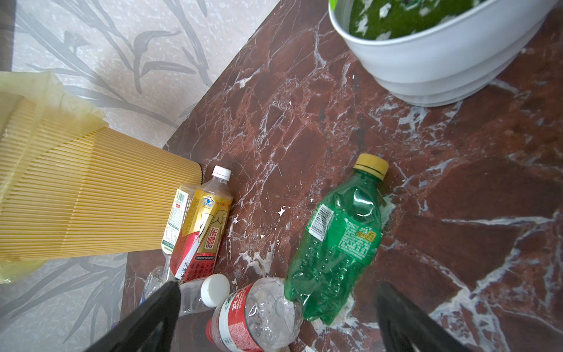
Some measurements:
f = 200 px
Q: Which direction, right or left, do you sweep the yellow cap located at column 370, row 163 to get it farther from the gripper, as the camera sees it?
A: right
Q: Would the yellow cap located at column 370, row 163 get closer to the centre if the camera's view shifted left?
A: no
